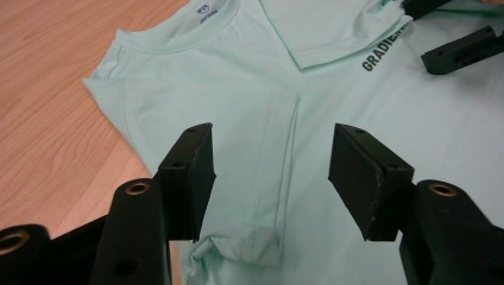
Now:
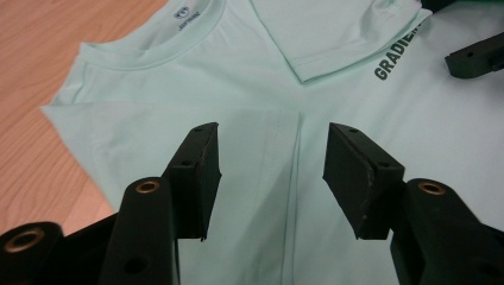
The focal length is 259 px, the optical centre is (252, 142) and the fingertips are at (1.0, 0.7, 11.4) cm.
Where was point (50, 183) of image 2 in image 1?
[88, 140]
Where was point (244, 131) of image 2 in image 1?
[249, 106]
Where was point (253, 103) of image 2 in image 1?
[259, 85]
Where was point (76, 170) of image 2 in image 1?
[110, 130]
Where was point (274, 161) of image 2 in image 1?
[274, 130]
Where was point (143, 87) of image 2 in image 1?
[167, 68]
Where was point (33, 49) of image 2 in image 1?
[76, 34]
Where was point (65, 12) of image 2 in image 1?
[103, 5]
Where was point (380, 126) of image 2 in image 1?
[364, 108]
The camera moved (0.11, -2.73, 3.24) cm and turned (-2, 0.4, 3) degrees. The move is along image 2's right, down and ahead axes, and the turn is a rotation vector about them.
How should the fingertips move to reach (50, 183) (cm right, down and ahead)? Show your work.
Match in image 1: (88, 140)
Lens distortion: small
With the camera's turn undone = (88, 140) rotated by (2, -0.4, -3) degrees = (85, 140)
Parallax in y = 140 - 183 = -43 px
Pixels from centre = 140 - 142 = -2 px
Depth = (focal length * move down - pixels from centre * move ahead) / parallax = (259 * (-2.73) - (-2) * 3.24) / (-43) = (-707.07 - (-6.48)) / (-43) = -700.59 / (-43) = 16.3 cm
Right of the camera: about -12.9 cm
Down from the camera: about 2.6 cm
Offset = (right, down, depth) - fingertips = (-12.9, 2.6, 16.3) - (1.0, 0.7, 11.4) = (-13.9, 1.9, 4.9) cm
If I closed now, would that point be between the fingertips? no
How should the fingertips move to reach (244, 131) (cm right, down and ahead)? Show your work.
Match in image 1: (249, 106)
Lens distortion: small
With the camera's turn undone = (249, 106) rotated by (2, -0.4, -3) degrees = (245, 97)
Parallax in y = 97 - 131 = -34 px
Pixels from centre = 97 - 142 = -45 px
Depth = (focal length * move down - pixels from centre * move ahead) / parallax = (259 * (-2.73) - (-45) * 3.24) / (-34) = (-707.07 - (-145.8)) / (-34) = -561.27 / (-34) = 16.5 cm
Right of the camera = (x - centre x) * depth / focal length = (244 - 252) * 16.5 / 259 = -0.5 cm
Down from the camera = (y - centre y) * depth / focal length = (131 - 142) * 16.5 / 259 = -0.7 cm
Offset = (right, down, depth) - fingertips = (-0.5, -0.7, 16.5) - (1.0, 0.7, 11.4) = (-1.5, -1.4, 5.1) cm
If I closed now, would that point be between the fingertips? no
